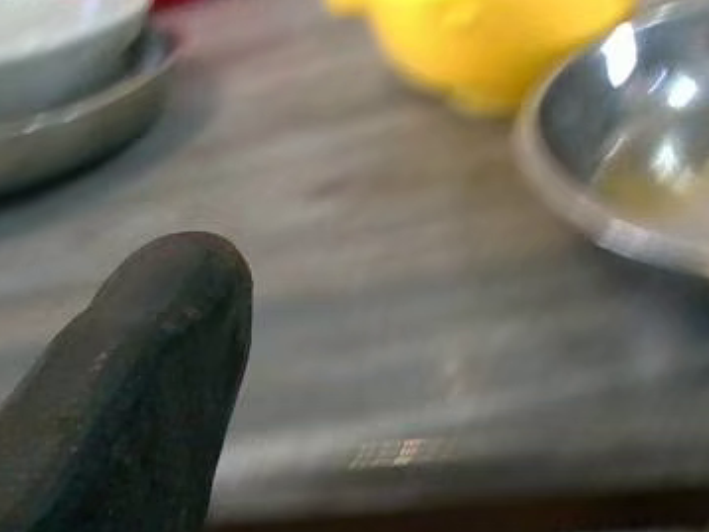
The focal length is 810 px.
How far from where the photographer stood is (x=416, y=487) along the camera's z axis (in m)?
0.187

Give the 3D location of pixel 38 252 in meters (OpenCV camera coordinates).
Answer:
(-0.114, -0.006, 0.307)

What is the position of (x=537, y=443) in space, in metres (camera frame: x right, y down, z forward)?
(0.041, 0.040, 0.176)

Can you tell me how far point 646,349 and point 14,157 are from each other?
0.247 meters

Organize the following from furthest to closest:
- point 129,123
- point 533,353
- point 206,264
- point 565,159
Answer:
point 129,123
point 565,159
point 533,353
point 206,264

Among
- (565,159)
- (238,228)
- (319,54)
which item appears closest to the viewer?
(565,159)

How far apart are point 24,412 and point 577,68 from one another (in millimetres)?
216

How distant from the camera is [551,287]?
0.697 feet

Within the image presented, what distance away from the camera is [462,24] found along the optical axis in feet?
0.842

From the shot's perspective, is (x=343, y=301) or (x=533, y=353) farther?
(x=343, y=301)

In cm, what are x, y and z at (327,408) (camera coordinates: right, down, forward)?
(-0.6, 3.5, 20.1)

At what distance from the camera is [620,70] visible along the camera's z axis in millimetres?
249

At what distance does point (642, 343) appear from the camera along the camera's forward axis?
0.187 metres

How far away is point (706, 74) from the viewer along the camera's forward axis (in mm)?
250

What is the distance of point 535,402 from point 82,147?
0.229 m

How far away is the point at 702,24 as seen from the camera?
252mm

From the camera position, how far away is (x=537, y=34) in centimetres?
25.4

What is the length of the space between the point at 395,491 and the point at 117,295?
0.401 ft

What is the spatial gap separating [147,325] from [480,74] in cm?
21.7

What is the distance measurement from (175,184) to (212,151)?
0.026 m

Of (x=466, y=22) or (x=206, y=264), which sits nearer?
(x=206, y=264)

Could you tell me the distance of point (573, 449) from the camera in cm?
17.3

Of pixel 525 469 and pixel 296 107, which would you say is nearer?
pixel 525 469
